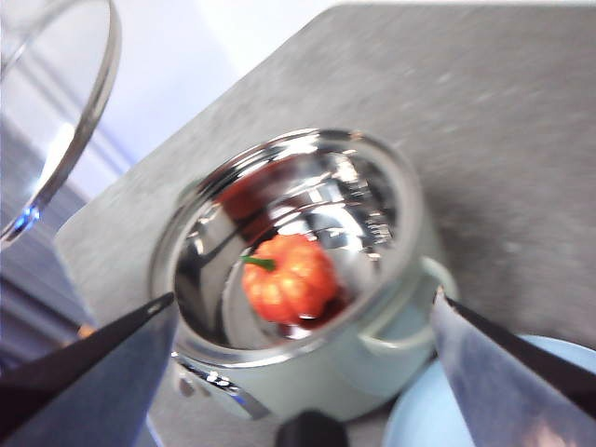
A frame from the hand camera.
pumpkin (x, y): 290,277
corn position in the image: not visible
